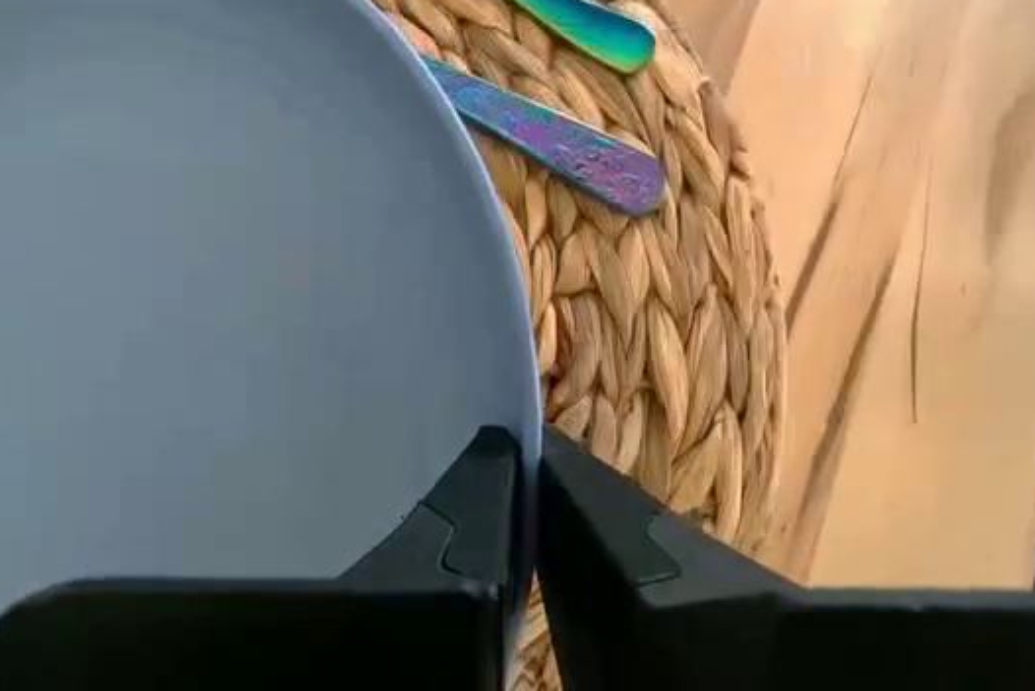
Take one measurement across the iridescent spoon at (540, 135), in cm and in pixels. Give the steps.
True span ≈ 1.6 cm
Endpoints: (531, 155), (552, 110)
Span in pixels = √((552 − 531)² + (155 − 110)²) = 50 px
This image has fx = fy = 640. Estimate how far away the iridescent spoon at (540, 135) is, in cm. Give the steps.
Distance = focal length × true span / span in pixels = 640 × 1.6 / 50 = 20.5 cm
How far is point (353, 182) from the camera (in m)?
0.112
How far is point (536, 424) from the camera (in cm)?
9.8
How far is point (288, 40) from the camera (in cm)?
10.8
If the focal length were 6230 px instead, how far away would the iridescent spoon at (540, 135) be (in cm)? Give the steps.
Distance = focal length × true span / span in pixels = 6230 × 1.6 / 50 = 199.4 cm
